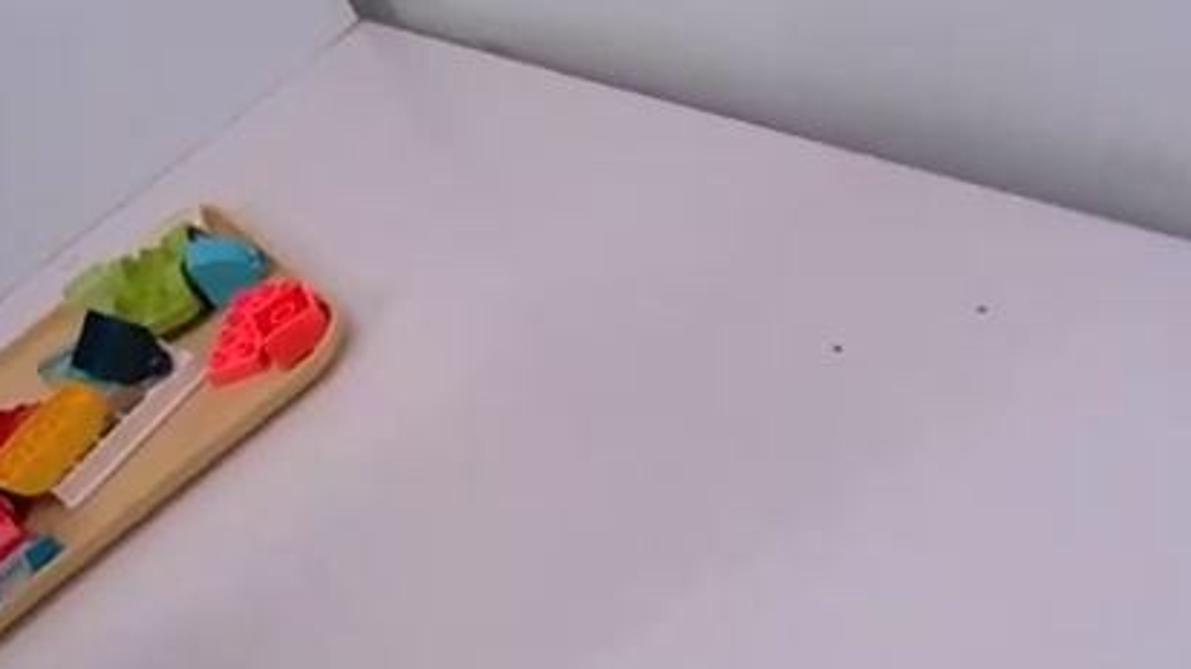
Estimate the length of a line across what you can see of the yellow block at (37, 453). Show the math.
True span ~ 6.3 cm
Edges: (2, 489), (98, 393)
Apparent span = sqrt((98 - 2)**2 + (489 - 393)**2) = 136 px
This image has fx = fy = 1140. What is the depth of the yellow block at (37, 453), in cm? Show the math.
Distance from the camera = focal length * true span / apparent span = 1140 * 6.3 / 136 = 52.8 cm
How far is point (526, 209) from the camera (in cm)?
56.4
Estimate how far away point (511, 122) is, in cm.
64.4
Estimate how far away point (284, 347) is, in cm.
54.1
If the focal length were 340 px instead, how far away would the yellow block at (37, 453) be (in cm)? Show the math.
Distance from the camera = focal length * true span / apparent span = 340 * 6.3 / 136 = 15.8 cm
